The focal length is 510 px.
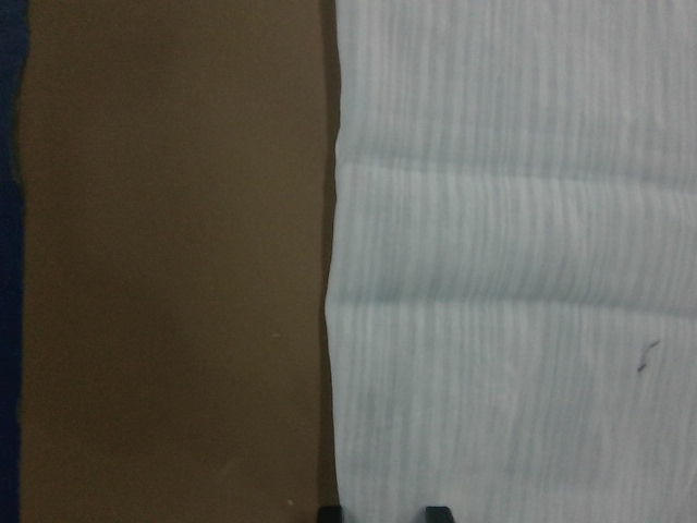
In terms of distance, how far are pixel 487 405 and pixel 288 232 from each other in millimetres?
83

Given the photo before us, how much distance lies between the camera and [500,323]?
16.1 centimetres

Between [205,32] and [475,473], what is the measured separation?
0.160m

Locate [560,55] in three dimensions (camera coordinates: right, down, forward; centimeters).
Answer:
(6.8, -6.8, 16.3)

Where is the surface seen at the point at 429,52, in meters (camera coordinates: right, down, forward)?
(0.025, -0.066, 0.159)

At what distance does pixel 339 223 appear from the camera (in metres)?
0.156

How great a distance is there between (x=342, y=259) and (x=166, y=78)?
76 millimetres

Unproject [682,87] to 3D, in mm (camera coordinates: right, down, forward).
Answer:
(111, -59, 168)

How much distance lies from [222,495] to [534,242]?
0.125 m

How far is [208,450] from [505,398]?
0.308 ft

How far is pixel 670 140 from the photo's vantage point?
0.167 meters

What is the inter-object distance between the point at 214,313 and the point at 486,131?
0.336ft

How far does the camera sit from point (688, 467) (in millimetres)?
167

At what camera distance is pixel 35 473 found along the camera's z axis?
0.149m

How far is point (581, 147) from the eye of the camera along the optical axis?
16.4 centimetres

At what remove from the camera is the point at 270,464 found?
0.512 ft

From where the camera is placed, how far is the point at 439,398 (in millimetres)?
158

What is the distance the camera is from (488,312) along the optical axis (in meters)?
0.161
